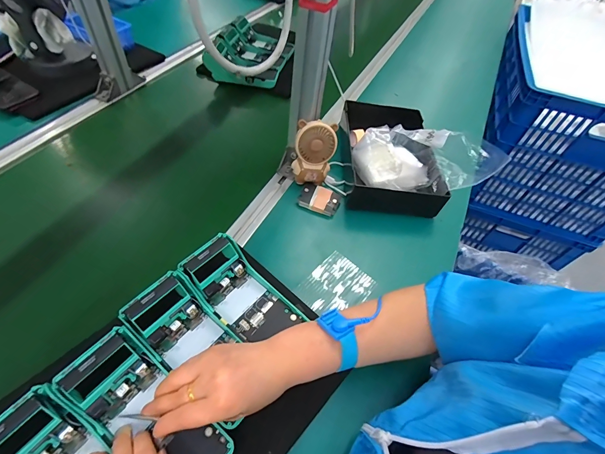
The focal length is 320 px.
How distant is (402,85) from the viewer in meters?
1.359

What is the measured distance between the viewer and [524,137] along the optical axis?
0.891m

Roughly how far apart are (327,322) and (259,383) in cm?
9.1

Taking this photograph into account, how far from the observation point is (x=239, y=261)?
0.415 metres

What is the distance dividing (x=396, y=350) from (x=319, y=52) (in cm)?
40.7

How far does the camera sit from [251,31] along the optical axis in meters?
0.856

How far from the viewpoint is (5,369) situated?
0.516m

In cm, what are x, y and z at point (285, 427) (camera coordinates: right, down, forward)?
(-1.9, 21.6, 33.6)

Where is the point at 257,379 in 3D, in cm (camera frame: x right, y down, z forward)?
(-4.2, 14.3, 29.3)

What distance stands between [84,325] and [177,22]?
1.202m

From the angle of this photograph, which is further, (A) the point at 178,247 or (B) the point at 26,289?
(A) the point at 178,247

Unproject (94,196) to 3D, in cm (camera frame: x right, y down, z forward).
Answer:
(-43.6, -6.4, 65.8)

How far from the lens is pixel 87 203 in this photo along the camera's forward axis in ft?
2.134

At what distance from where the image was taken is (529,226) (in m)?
1.056

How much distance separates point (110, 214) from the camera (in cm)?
67.3

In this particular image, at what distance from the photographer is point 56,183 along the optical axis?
0.617m

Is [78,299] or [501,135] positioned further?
[501,135]

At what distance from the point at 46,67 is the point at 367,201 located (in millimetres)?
723

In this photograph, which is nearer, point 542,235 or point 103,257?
point 103,257

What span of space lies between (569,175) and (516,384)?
0.930m

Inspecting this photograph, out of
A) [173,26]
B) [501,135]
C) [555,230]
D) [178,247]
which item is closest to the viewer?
[178,247]

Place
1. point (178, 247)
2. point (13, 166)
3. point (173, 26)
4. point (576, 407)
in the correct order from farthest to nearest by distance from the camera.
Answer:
point (173, 26)
point (178, 247)
point (13, 166)
point (576, 407)

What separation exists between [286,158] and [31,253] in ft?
1.682
